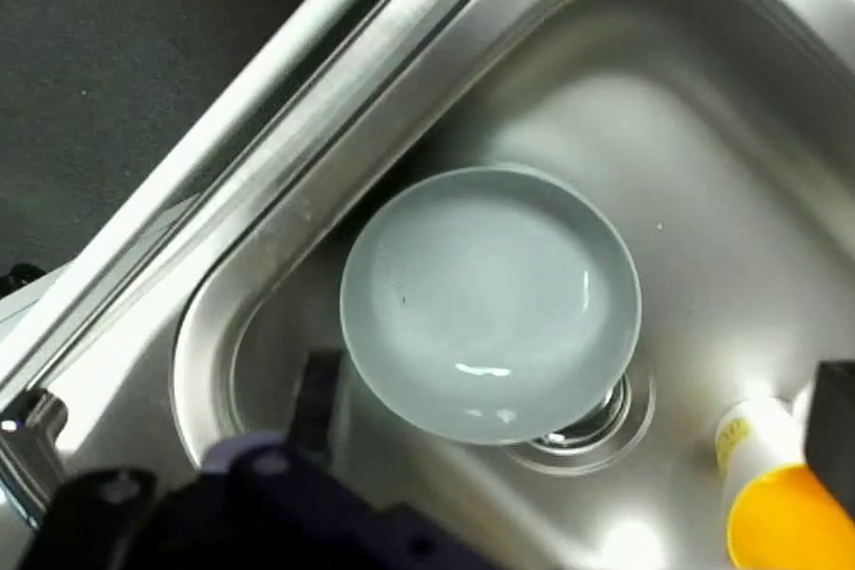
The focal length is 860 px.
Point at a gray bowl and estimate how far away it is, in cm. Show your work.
Position in the image: (487, 304)
Edges: (340, 305), (640, 305)
Apparent span = 640 − 340 = 300 px
True span ≈ 18.1 cm
Depth = focal length × true span ÷ apparent span = 860 × 18.1 ÷ 300 = 51.9 cm
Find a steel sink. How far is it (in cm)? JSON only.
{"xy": [734, 187], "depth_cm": 53.5}
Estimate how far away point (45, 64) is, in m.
1.30
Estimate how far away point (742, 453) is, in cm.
51.1
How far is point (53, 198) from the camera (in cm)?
136.5
